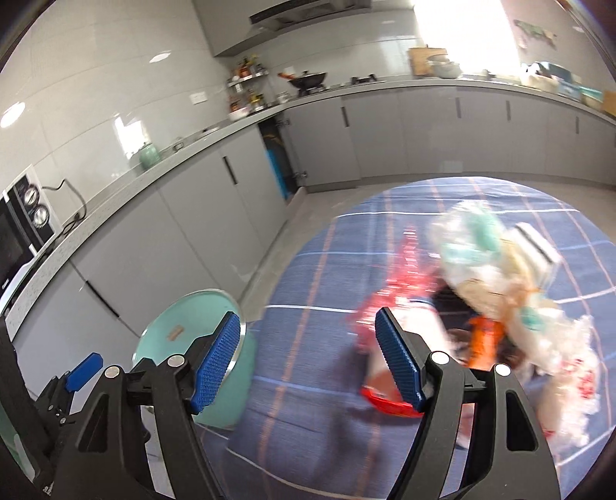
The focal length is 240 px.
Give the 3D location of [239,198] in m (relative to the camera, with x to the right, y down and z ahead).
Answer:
(-0.312, -0.263, 1.107)

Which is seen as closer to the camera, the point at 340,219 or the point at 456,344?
the point at 456,344

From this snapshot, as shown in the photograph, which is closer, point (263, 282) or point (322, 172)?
point (263, 282)

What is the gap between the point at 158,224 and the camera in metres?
0.69

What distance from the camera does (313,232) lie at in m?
1.49

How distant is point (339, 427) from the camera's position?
0.15m

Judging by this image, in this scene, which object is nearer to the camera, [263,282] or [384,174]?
[263,282]

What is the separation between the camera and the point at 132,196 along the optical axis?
0.57m

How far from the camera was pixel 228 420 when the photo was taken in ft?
0.89

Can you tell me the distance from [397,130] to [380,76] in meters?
0.69

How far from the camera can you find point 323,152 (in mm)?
1670

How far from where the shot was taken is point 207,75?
145.2 centimetres

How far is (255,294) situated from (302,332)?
988 millimetres

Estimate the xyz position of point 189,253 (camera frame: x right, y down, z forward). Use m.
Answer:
(-0.430, 0.003, 0.823)

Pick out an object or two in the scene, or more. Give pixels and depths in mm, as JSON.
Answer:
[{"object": "blue plaid table", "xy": [316, 442], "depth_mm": 144}]

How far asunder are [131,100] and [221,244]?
1.10 metres

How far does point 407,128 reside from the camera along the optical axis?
1.37m

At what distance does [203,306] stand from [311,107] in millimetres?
1560
